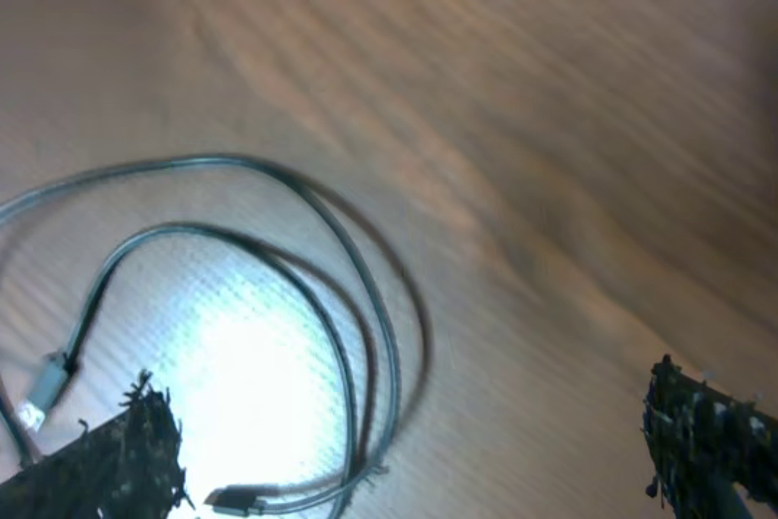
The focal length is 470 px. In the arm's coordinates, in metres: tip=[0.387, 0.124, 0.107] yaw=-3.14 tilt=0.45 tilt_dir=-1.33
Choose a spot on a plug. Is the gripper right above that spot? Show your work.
Plug: at (51, 382)
Going straight down, the gripper lands at: (429, 338)
Gap right in the image ≈ -0.194 m
Gap up in the image ≈ -0.029 m
Image right, in the arm's axes = (cos(yaw), sin(yaw)) = (cos(-3.14), sin(-3.14)) = (-1.000, -0.002)
Image up, in the arm's axes = (-sin(yaw), cos(yaw)) = (0.002, -1.000)
Move = gap right * image right + gap up * image up = -0.194 * (-1.000, -0.002) + (-0.029) * (0.002, -1.000) = (0.194, 0.029) m
Target = tip + move = (0.387, 0.124) + (0.194, 0.029) = (0.581, 0.153) m
Length of the move = sqrt(0.194^2 + 0.029^2) = 0.196 m
Lined up (within 0.02 m)? 0.196 >= 0.02, so no
